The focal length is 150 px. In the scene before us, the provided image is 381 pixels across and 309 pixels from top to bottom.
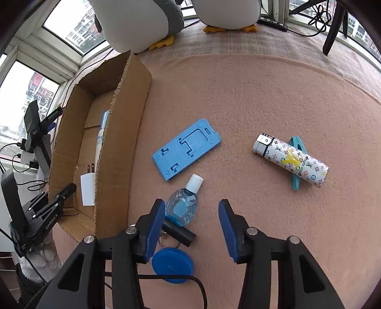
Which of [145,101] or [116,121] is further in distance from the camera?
[145,101]

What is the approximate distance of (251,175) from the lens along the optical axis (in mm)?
144

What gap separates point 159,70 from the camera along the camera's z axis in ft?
0.680

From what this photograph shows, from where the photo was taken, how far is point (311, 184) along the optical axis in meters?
0.121

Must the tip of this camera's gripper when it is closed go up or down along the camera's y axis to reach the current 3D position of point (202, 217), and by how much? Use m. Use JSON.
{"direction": "down", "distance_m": 0.020}

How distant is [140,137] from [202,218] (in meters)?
0.134

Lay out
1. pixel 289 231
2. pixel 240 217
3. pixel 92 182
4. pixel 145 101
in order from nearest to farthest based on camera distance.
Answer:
pixel 240 217 < pixel 289 231 < pixel 92 182 < pixel 145 101

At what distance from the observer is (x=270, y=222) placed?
12.9 centimetres

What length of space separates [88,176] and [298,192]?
266 mm

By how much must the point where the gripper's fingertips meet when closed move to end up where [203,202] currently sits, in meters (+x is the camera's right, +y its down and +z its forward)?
(0.012, 0.004, 0.025)

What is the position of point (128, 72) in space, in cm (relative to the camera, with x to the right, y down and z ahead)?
(-7.8, -11.4, 14.3)

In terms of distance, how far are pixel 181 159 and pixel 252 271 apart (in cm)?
13.1

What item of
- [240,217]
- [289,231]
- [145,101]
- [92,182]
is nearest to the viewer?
[240,217]

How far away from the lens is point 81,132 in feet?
0.772

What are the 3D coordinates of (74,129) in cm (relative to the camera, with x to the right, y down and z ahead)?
(-23.3, -7.1, 21.9)

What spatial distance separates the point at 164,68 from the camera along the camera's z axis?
20.5 centimetres

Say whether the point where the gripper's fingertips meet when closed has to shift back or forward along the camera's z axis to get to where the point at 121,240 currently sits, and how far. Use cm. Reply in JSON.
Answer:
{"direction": "back", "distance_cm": 6.4}

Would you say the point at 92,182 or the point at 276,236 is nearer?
the point at 276,236

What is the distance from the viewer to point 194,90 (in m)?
0.180

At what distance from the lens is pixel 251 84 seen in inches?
6.21

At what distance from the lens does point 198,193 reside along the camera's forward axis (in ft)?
0.517

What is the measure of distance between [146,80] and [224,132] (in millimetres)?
143

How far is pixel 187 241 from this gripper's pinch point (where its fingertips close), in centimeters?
4.4

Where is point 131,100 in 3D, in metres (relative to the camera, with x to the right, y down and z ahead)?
(-0.076, -0.082, 0.161)

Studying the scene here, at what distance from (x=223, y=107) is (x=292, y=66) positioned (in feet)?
0.449

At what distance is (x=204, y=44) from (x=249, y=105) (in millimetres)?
156

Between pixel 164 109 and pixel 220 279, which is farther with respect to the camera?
pixel 164 109
